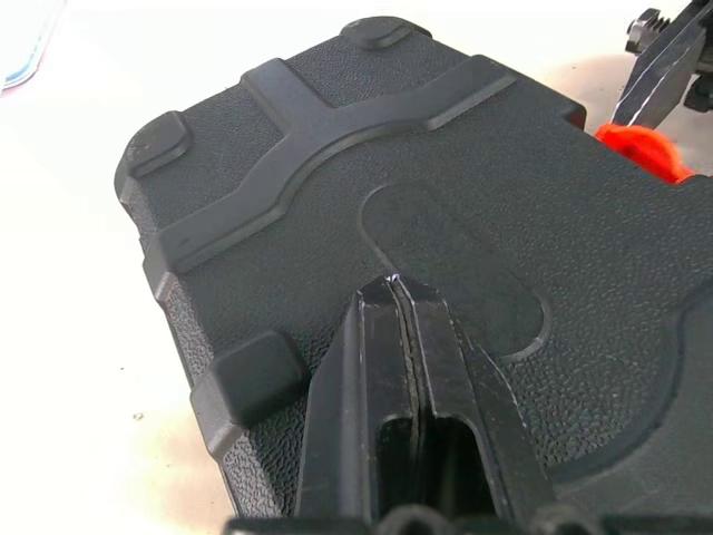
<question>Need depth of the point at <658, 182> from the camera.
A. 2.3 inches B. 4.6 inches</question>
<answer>B</answer>
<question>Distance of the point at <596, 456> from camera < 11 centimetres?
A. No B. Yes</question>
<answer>B</answer>
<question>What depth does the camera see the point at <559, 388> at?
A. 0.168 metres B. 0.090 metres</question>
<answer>B</answer>
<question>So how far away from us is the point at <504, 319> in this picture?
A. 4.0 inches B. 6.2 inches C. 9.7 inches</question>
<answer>A</answer>
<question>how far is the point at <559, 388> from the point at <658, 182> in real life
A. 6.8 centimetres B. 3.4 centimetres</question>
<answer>A</answer>
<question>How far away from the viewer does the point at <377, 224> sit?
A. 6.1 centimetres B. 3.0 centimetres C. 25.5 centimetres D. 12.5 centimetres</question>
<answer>D</answer>
